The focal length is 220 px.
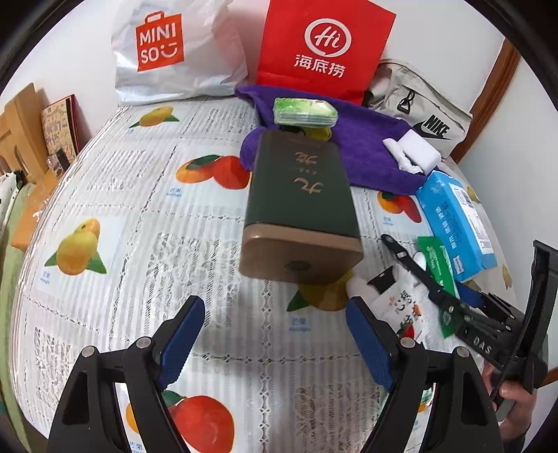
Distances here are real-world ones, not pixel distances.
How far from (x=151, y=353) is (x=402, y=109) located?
21.67 inches

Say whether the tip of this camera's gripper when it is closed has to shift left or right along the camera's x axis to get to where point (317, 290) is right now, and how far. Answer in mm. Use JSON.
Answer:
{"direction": "right", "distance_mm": 36}

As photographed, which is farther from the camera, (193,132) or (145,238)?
(193,132)

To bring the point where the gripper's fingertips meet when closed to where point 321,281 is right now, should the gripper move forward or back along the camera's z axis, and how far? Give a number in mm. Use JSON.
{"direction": "forward", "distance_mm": 41}

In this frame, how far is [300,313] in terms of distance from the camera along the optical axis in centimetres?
16.3

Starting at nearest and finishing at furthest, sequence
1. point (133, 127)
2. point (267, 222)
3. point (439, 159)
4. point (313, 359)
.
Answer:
point (267, 222) < point (313, 359) < point (133, 127) < point (439, 159)

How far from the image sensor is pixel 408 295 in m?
0.163

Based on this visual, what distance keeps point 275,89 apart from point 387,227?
29.0 cm

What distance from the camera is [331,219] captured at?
135mm

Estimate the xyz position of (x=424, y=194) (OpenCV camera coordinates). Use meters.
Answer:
(0.225, -0.071, 0.261)

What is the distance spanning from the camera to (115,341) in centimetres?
11.8

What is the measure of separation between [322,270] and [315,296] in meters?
0.032

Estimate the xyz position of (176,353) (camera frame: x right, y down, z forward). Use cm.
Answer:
(-4.1, 4.6, 7.3)

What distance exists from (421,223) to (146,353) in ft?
1.079

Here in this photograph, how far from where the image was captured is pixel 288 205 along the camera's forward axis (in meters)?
0.134

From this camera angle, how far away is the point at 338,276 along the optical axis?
164 millimetres

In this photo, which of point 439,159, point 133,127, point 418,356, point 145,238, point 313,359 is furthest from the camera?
point 439,159

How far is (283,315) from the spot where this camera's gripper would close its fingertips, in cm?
3.7

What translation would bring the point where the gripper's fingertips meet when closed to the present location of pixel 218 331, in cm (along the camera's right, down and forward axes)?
(-4.1, 3.1, 1.3)

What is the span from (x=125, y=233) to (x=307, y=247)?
162 mm

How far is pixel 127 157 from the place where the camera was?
21.1 centimetres

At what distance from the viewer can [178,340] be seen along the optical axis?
7.7 centimetres

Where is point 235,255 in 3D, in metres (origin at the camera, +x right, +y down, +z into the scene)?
(-0.033, 0.011, 0.178)

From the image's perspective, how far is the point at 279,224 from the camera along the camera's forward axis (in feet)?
0.413

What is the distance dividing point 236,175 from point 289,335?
0.551 ft

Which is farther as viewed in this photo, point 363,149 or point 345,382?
point 363,149

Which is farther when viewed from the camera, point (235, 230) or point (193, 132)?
point (193, 132)
